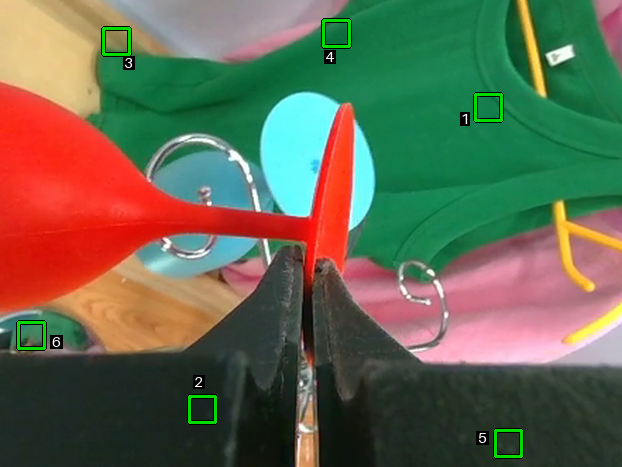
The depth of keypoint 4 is 51.5 centimeters.
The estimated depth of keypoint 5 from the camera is 3.2 centimeters.
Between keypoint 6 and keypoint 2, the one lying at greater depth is keypoint 6.
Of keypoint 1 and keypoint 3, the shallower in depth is keypoint 1.
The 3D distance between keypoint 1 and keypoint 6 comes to 40.6 centimeters.
